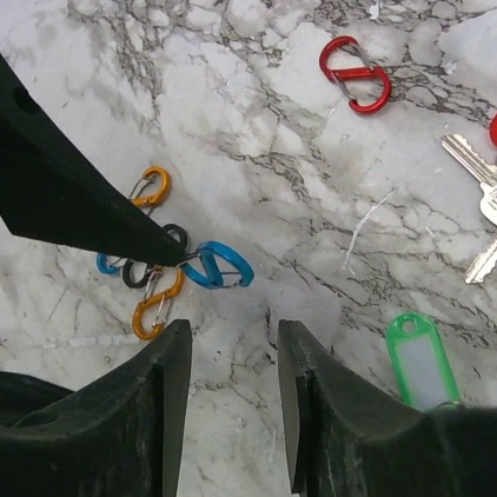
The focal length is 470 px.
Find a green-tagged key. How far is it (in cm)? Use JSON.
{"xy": [413, 344], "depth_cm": 19.9}
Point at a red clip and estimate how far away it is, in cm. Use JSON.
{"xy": [369, 73], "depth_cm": 22.7}
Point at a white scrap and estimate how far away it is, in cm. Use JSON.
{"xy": [392, 191], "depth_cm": 21.8}
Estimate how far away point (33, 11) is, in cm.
40.8
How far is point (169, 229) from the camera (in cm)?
27.7
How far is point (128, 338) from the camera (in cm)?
28.4
